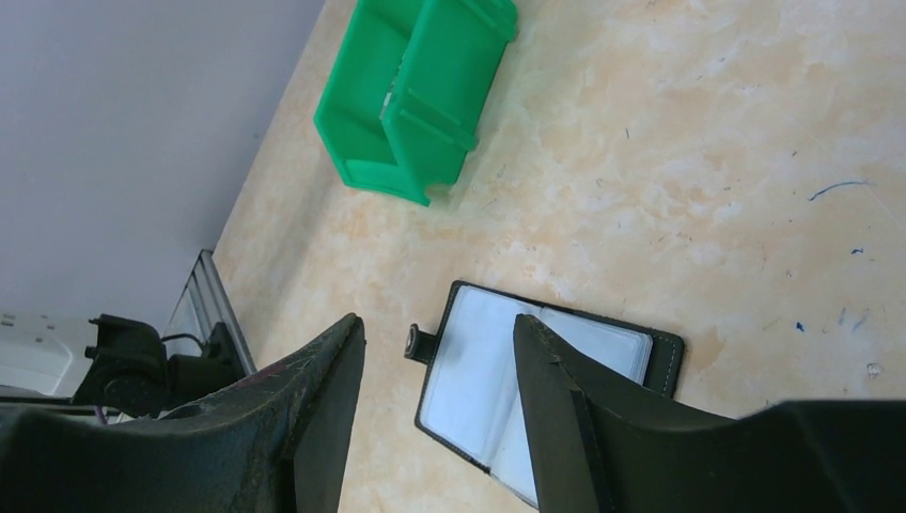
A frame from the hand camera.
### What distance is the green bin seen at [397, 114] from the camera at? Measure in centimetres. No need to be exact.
30

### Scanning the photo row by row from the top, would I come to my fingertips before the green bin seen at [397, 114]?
no

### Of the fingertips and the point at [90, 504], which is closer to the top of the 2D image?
the fingertips

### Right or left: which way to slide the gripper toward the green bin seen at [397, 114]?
left

